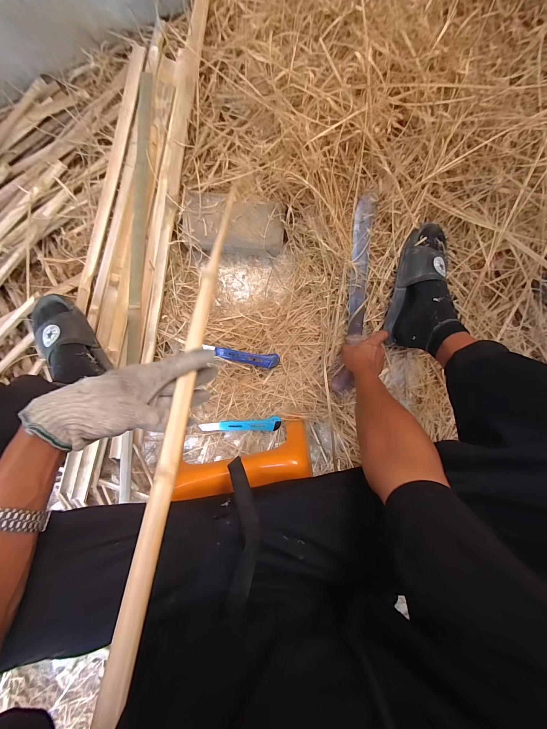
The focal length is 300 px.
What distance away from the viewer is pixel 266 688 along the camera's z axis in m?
0.215

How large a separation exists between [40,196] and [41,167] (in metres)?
0.052

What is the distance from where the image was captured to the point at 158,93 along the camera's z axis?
57.6 cm

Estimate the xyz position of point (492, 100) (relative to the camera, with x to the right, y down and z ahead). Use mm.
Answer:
(395, -477, 533)

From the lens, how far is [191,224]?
1.971 ft

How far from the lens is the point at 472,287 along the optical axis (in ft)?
2.110

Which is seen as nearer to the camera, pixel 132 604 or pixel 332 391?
pixel 132 604

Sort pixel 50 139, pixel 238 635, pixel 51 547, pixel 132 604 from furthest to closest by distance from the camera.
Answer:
1. pixel 50 139
2. pixel 51 547
3. pixel 238 635
4. pixel 132 604

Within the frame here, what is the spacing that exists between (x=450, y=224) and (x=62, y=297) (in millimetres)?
820

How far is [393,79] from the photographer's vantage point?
0.495m

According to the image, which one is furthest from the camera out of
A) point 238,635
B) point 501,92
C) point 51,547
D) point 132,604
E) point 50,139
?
point 50,139

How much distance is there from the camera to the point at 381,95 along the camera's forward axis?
1.615ft

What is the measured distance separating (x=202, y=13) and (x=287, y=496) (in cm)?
84.3

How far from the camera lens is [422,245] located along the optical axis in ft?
1.951

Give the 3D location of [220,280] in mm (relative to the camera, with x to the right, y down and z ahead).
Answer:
(-120, -191, 677)

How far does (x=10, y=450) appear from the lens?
10.49 inches

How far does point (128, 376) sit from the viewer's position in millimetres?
318

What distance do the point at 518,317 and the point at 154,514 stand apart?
83.5 cm

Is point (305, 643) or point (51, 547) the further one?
point (51, 547)

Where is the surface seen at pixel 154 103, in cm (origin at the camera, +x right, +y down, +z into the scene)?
(-23.2, -51.1, 57.8)

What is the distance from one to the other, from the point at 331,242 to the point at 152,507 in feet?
1.813

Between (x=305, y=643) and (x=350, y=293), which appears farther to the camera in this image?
(x=350, y=293)

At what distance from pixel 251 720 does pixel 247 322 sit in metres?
0.577
